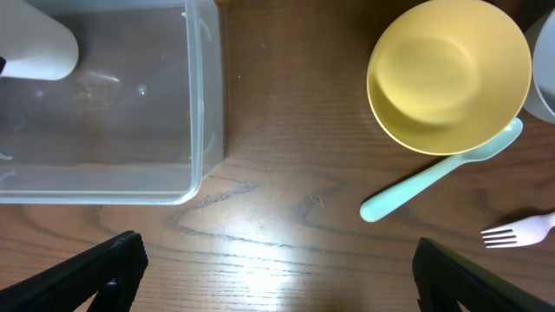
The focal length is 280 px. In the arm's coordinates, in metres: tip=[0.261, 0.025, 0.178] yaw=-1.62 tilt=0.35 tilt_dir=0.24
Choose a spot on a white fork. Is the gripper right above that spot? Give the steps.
White fork: pixel (525, 232)
Spot straight below the gripper: (295, 171)
Offset right in the image ~ 0.212 m
Offset up in the image ~ -0.052 m
Image right, in the arm's axes = (cos(yaw), sin(yaw)) = (cos(-1.62), sin(-1.62)) = (-0.049, -0.999)
Image up, in the arm's axes = (-sin(yaw), cos(yaw)) = (0.999, -0.049)
Move = offset right * image right + offset up * image up = 0.212 * (-0.049, -0.999) + (-0.052) * (0.999, -0.049) = (-0.062, -0.209) m
Target = tip + move = (0.261, 0.025) + (-0.062, -0.209) = (0.199, -0.184) m
Distance to move = sqrt((-0.062)**2 + (-0.209)**2) = 0.218 m
Lined up (within 0.02 m)? 0.218 >= 0.02, so no
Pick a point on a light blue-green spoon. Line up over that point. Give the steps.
Light blue-green spoon: pixel (388, 200)
Spot straight below the gripper: (295, 171)
Offset right in the image ~ 0.089 m
Offset up in the image ~ -0.026 m
Image right, in the arm's axes = (cos(yaw), sin(yaw)) = (cos(-1.62), sin(-1.62)) = (-0.049, -0.999)
Image up, in the arm's axes = (-sin(yaw), cos(yaw)) = (0.999, -0.049)
Move = offset right * image right + offset up * image up = 0.089 * (-0.049, -0.999) + (-0.026) * (0.999, -0.049) = (-0.030, -0.088) m
Target = tip + move = (0.261, 0.025) + (-0.030, -0.088) = (0.231, -0.063) m
Distance to move = sqrt((-0.030)**2 + (-0.088)**2) = 0.093 m
Lined up to begin with (within 0.02 m)? 0.093 >= 0.02, so no
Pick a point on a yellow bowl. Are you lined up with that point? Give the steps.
Yellow bowl: pixel (449, 68)
Spot straight below the gripper: (295, 171)
Offset right in the image ~ 0.138 m
Offset up in the image ~ 0.099 m
Image right, in the arm's axes = (cos(yaw), sin(yaw)) = (cos(-1.62), sin(-1.62)) = (-0.049, -0.999)
Image up, in the arm's axes = (-sin(yaw), cos(yaw)) = (0.999, -0.049)
Move = offset right * image right + offset up * image up = 0.138 * (-0.049, -0.999) + 0.099 * (0.999, -0.049) = (0.092, -0.143) m
Target = tip + move = (0.261, 0.025) + (0.092, -0.143) = (0.353, -0.118) m
Distance to move = sqrt(0.092**2 + (-0.143)**2) = 0.170 m
Lined up (within 0.02 m)? 0.170 >= 0.02, so no
